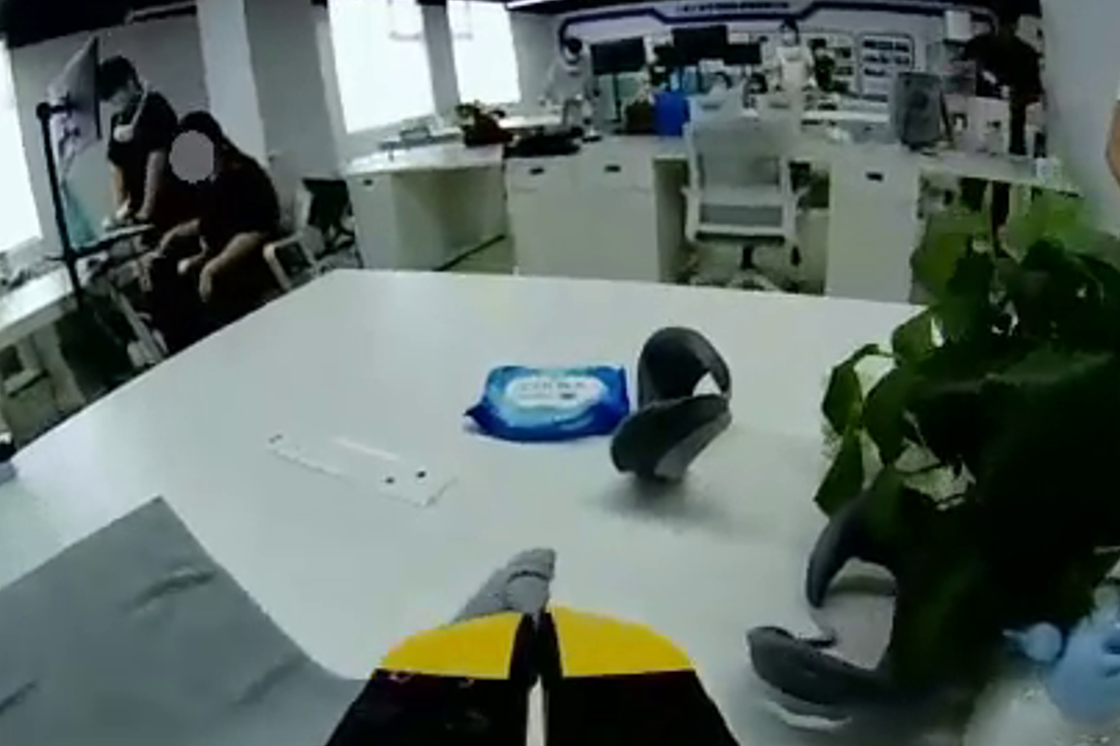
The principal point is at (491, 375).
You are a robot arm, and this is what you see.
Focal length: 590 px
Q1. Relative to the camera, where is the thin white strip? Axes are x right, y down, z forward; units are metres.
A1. (-0.184, 0.120, 0.634)

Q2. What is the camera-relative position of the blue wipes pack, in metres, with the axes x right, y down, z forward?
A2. (0.027, 0.057, 0.649)

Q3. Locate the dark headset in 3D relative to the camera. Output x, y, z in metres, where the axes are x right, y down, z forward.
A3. (0.126, 0.044, 0.465)

